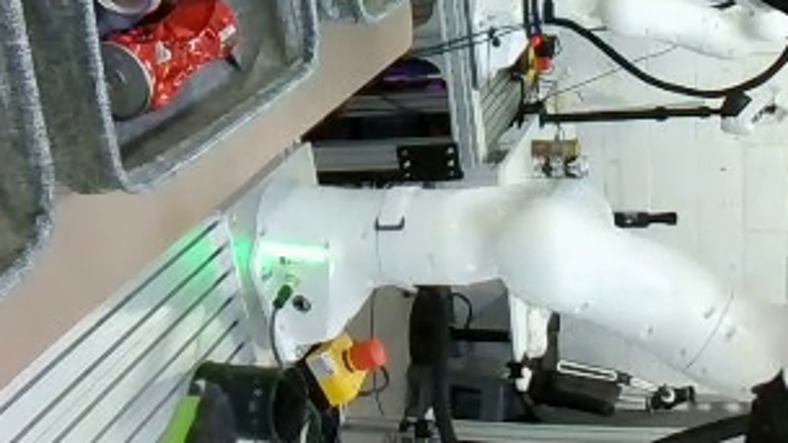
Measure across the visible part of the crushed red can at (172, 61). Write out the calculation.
True span ≈ 4.4 cm
Edges: (150, 22), (184, 83)
Span in pixels = √((184 − 150)² + (83 − 22)²) = 70 px
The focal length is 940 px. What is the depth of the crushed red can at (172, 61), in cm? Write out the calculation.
Distance from the camera = focal length × true span / span in pixels = 940 × 4.4 / 70 = 59.1 cm
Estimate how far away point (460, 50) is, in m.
2.110
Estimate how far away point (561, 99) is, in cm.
338.9
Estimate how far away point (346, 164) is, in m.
2.277
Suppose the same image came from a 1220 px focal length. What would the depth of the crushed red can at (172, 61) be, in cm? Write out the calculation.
Distance from the camera = focal length × true span / span in pixels = 1220 × 4.4 / 70 = 76.7 cm
